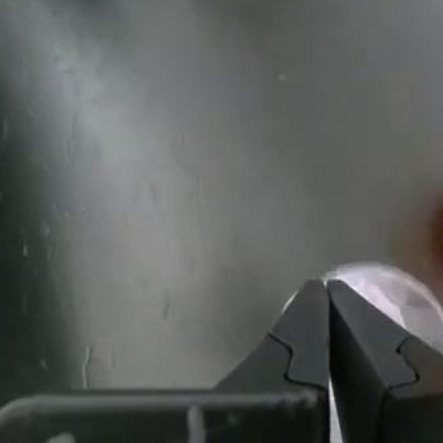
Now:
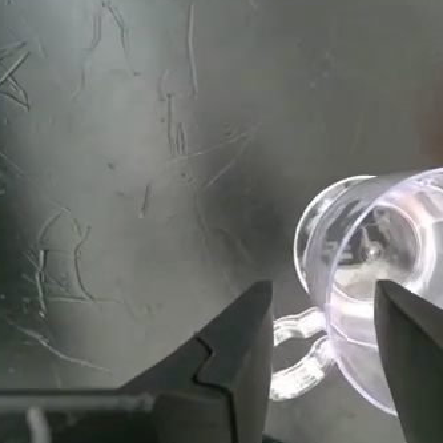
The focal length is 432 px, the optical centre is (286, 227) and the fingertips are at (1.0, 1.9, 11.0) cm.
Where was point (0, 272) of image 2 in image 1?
[57, 366]
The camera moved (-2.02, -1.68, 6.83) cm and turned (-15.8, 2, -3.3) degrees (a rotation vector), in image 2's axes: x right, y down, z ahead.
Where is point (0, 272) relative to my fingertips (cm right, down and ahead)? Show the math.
In image 1: (57, 366)
Lens distortion: small
Without the rotation = (57, 366) rotated by (15.8, -2, 3.3) degrees = (44, 231)
Shift in x = 44 − 0 = 44 px
Pixels from centre = 44 − 286 = -242 px
Depth = (focal length × move right − pixels from centre × move ahead) / shift = (432 × (-2.02) − (-242) × 6.83) / 44 = (-872.64 − (-1652.86)) / 44 = 780.22 / 44 = 17.7 cm
Right of the camera ≈ -11.9 cm
Down from the camera ≈ 1.8 cm
From the fingertips = (right, down, depth) − fingertips = (-11.9, 1.8, 17.7) − (1.0, 1.9, 11.0) = (-12.9, -0.1, 6.7) cm
Between the fingers? no
